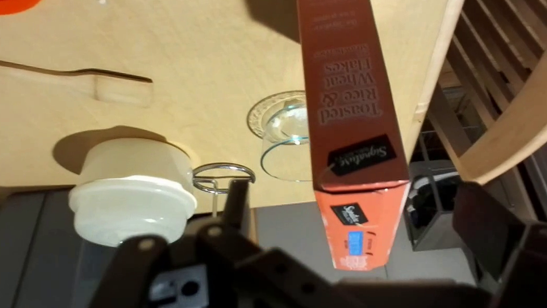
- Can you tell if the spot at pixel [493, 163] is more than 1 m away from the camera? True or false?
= False.
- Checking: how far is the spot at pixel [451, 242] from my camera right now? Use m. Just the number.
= 2.018
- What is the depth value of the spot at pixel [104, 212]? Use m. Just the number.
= 0.590
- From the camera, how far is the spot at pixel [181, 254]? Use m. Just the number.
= 0.113
